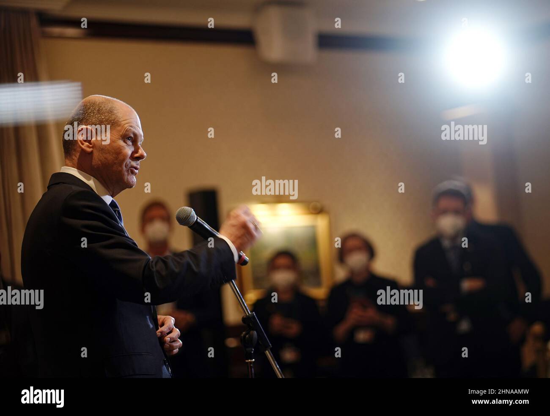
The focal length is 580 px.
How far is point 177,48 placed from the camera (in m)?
3.80

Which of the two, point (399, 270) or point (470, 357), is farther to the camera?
point (399, 270)

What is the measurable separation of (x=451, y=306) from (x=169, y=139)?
2.03 metres

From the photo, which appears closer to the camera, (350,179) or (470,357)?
(470,357)

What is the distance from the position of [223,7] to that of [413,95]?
158 cm

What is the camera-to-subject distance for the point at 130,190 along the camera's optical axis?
3631mm

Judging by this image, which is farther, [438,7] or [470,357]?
[438,7]

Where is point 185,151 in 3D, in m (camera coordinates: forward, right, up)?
(3.80, -0.59, 0.37)

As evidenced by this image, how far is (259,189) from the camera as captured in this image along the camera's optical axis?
3936 mm

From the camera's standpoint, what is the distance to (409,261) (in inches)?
165

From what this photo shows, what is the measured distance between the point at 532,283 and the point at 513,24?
2.07m

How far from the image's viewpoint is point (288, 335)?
3322 millimetres

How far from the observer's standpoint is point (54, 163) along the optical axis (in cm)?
314

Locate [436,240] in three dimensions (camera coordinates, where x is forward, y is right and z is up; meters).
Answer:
(3.46, 0.97, -0.19)

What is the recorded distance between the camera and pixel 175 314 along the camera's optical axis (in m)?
3.18

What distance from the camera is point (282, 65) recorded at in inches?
161

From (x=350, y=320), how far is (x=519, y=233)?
1.92 meters

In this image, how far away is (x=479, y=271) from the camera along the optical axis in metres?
3.37

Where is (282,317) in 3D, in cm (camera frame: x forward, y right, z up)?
(338, 5, -64)

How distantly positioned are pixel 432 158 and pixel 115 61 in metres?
2.48

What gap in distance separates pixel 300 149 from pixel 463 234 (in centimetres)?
127
